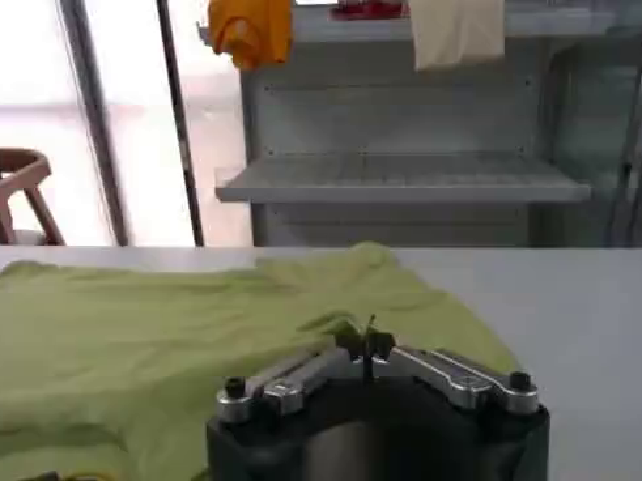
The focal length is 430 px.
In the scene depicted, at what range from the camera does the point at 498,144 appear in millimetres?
1313

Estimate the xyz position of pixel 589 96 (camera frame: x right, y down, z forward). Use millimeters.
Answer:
(662, -357, 1023)

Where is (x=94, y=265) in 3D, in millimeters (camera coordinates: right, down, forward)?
(-261, 30, 519)

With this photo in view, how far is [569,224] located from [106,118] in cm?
168.6

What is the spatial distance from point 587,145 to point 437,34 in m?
0.475

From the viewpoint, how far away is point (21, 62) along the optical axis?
1745 millimetres

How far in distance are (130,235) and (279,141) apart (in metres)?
0.896

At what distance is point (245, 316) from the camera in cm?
38.9

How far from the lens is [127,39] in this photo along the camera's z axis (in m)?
1.623

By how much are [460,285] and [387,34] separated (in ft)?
2.341

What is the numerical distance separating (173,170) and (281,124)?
0.594 meters

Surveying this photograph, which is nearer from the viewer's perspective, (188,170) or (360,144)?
(188,170)

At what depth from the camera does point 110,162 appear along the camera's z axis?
180.5 cm

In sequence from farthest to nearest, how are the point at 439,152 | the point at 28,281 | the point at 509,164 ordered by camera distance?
the point at 439,152 → the point at 509,164 → the point at 28,281

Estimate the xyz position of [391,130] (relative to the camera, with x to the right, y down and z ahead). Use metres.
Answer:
(0.222, -0.344, 1.348)

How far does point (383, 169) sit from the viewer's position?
118.9 centimetres

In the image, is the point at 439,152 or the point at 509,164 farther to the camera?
the point at 439,152

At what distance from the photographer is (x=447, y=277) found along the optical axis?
0.443m

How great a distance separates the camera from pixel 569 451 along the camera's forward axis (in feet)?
0.756

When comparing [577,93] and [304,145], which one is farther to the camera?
[304,145]

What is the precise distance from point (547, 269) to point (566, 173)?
0.864 meters

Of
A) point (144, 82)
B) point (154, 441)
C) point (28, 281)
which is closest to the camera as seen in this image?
point (154, 441)

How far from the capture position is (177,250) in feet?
1.816
